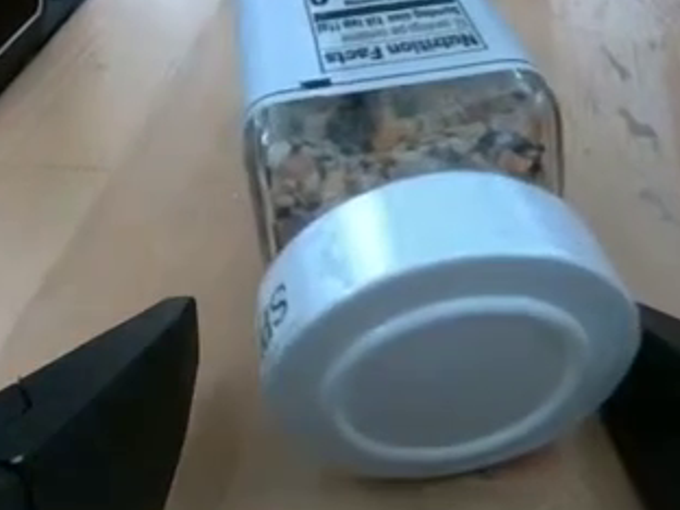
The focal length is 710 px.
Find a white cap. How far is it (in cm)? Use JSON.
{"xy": [452, 310], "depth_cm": 7.1}
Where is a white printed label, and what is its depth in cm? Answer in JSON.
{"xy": [389, 16], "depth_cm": 10.3}
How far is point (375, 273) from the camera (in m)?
0.070
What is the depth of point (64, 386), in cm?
7.3
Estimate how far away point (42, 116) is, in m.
0.175
